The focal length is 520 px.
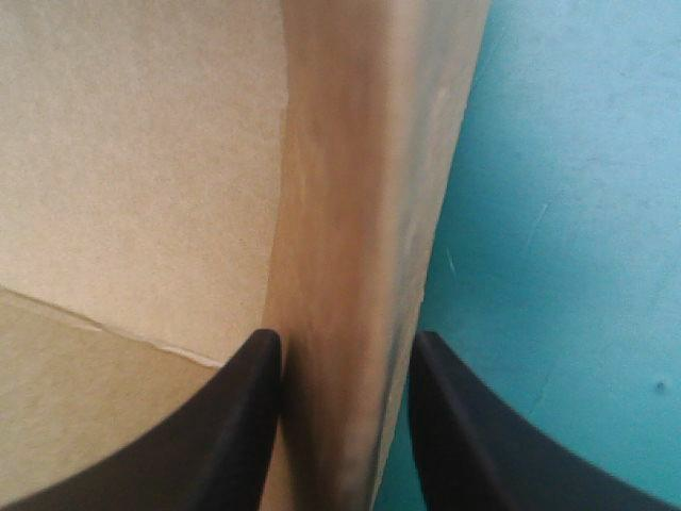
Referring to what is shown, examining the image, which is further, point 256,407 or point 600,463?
point 600,463

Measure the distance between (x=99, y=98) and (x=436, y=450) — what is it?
0.619ft

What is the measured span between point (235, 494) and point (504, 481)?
3.8 cm

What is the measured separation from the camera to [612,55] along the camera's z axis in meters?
0.166

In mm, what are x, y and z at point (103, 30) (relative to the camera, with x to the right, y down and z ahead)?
(-92, -79, 208)

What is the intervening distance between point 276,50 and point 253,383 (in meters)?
0.133

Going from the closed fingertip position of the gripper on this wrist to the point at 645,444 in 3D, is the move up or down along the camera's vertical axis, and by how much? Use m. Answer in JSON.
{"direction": "down", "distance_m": 0.039}

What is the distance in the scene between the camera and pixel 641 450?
0.583 feet

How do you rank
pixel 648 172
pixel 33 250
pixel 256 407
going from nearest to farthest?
pixel 256 407
pixel 648 172
pixel 33 250

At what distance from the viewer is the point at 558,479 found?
0.067 meters

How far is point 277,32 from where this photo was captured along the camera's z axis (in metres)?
0.188

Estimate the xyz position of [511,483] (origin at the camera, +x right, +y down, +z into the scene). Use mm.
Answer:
(21, 31, 65)

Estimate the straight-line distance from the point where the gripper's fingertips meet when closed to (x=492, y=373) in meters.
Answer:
0.087

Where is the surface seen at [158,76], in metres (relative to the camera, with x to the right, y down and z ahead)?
(-0.070, -0.060, 0.205)

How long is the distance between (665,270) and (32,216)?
0.802 ft

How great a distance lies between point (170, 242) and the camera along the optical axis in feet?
0.701

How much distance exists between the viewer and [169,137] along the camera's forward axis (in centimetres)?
20.8

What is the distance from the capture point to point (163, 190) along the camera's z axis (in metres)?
0.212

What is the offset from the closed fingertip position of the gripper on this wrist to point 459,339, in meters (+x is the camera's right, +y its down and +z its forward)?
(0.042, 0.007, 0.068)

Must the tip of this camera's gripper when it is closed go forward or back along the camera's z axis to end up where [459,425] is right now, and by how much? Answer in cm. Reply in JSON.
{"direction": "back", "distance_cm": 4.1}

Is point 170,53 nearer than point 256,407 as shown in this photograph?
No

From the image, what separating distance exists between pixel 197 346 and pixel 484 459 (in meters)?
0.165

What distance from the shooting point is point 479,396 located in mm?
90

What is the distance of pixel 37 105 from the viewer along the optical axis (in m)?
0.221

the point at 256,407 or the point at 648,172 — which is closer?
the point at 256,407

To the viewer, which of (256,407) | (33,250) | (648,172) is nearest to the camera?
(256,407)

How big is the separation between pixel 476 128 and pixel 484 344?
0.249 ft
